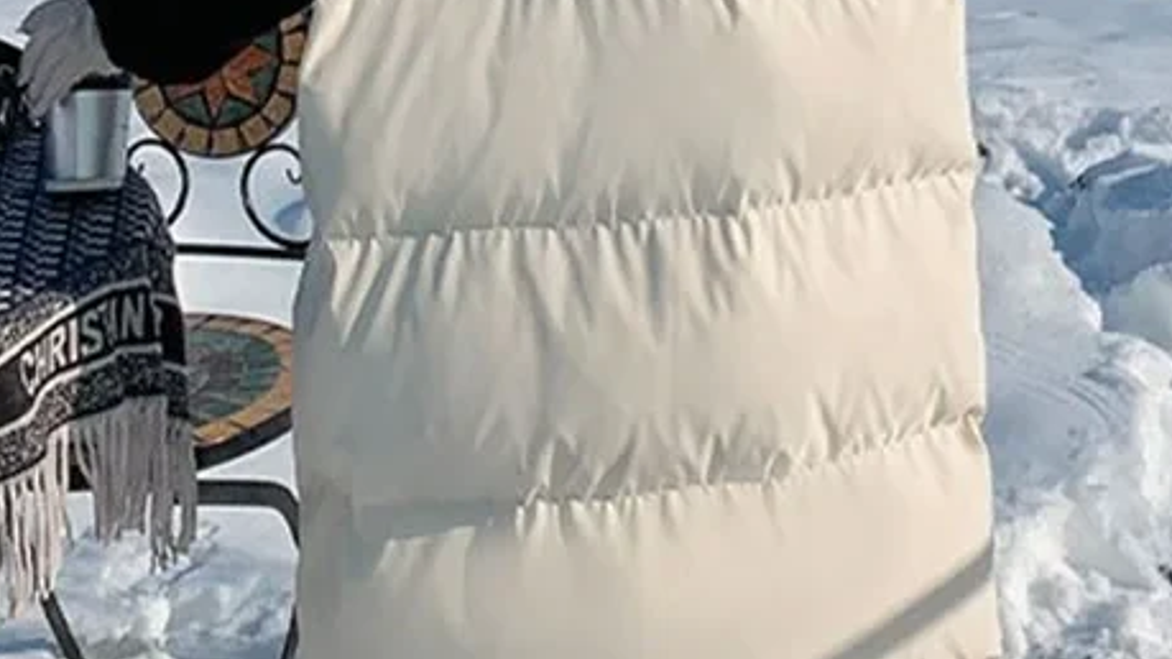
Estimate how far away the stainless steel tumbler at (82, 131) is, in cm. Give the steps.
Edge pixels: (88, 84), (87, 196)
True size ~ 8.1 cm
Size in pixels = sqrt((88 - 87)**2 + (196 - 84)**2) = 112 px
Focal length ~ 2610 px
Depth = focal length * true size / size in pixels = 2610 * 8.1 / 112 = 188.8 cm
